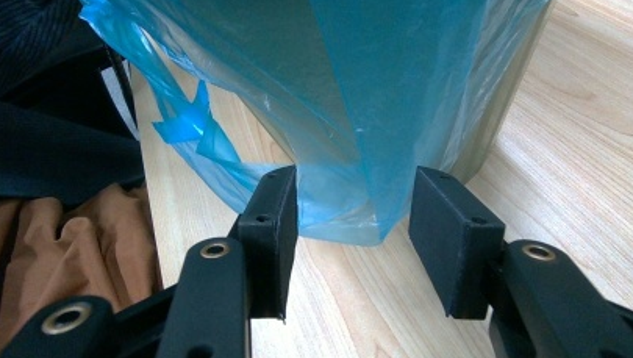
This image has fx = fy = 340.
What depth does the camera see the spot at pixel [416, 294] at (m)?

About 0.21 m

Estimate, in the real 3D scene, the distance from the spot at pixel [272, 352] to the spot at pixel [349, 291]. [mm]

About 62 mm

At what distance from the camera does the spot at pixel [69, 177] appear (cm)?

About 40 cm

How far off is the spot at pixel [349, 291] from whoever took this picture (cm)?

About 22 cm

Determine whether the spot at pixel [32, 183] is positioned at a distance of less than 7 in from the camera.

Nope

